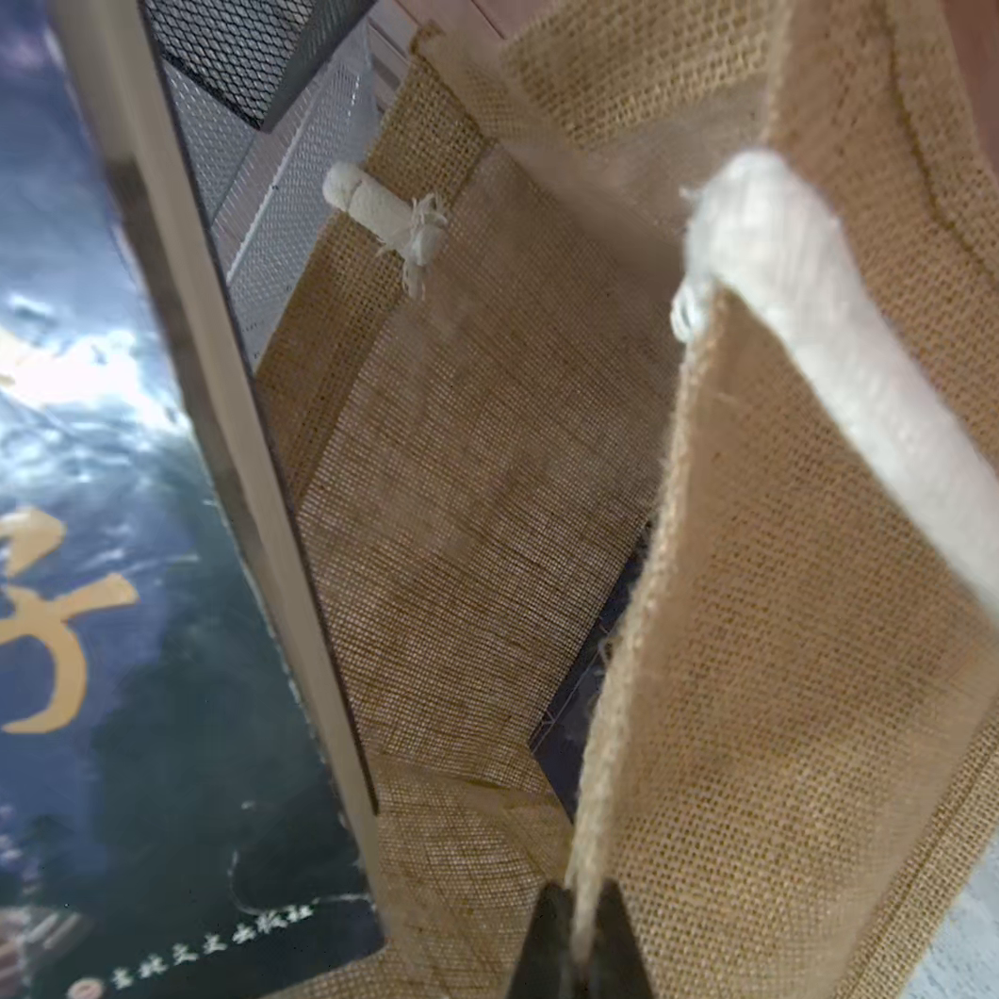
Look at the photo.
Operator: What's the straight-line gap from fingertip to the cover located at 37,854?
Robot: 8 cm
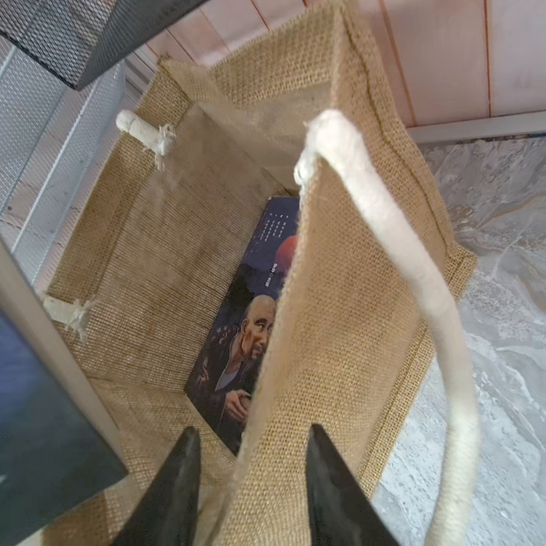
Operator: What's the straight-line gap from fingertip to the canvas bag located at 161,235?
Robot: 19 cm
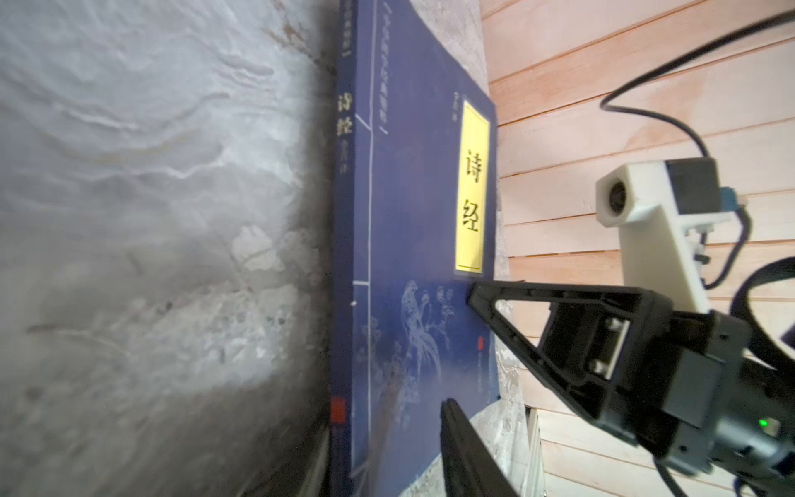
Operator: What's the straight-line gap from fingertip to the navy book?
Robot: 9 cm
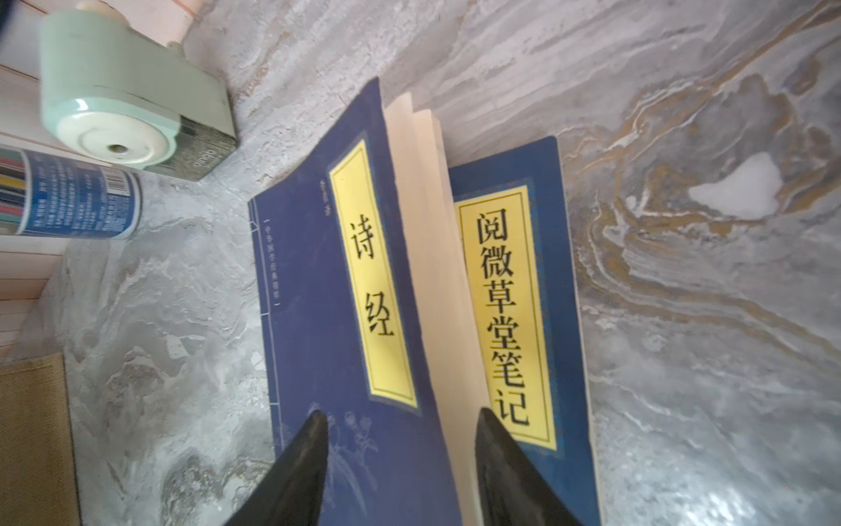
Operator: What's the straight-line gap from fingertip to the book located at 381,335?
Robot: 3 cm
